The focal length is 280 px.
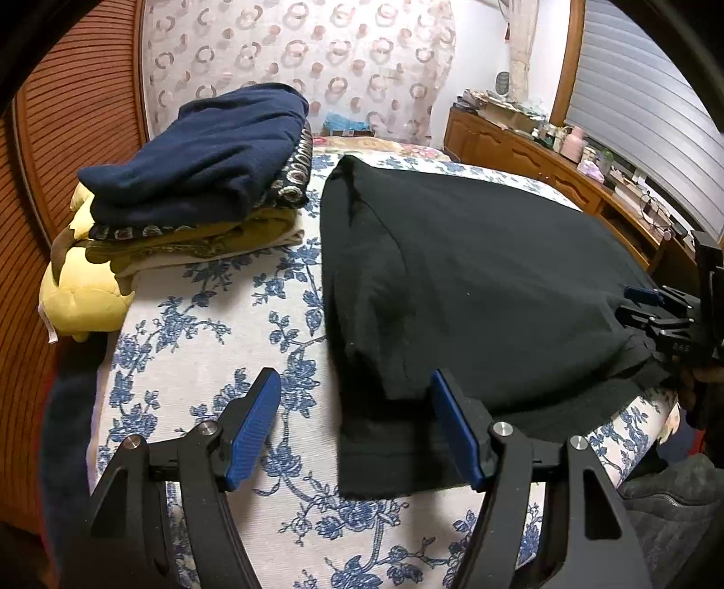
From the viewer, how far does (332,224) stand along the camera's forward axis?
218mm

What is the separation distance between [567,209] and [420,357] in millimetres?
398

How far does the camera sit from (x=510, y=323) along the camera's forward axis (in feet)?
0.510

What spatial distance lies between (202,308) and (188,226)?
0.051 meters

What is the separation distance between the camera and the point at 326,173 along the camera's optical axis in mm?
305

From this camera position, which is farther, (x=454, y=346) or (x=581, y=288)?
(x=581, y=288)

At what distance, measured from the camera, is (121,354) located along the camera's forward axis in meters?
0.125

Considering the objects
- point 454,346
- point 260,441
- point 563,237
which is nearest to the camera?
point 260,441

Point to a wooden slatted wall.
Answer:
[68, 113]

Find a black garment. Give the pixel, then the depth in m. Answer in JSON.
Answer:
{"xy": [475, 281], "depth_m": 0.176}

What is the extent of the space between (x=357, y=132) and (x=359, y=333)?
184.1 centimetres

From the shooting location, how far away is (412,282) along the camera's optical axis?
16.6 centimetres

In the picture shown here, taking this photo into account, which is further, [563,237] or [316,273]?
[563,237]

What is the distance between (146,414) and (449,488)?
0.497 ft

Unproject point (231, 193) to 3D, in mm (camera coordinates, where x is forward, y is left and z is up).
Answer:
(132, 67, 60)

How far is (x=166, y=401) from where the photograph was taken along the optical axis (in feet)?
0.372

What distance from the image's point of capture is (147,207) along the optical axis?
0.128 metres

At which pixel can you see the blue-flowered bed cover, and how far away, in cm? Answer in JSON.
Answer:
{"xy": [217, 344], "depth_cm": 14.1}

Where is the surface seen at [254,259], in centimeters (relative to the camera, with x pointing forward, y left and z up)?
(19.0, 7.1, 3.2)

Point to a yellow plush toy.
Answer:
(86, 295)

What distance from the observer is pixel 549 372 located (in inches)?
5.12
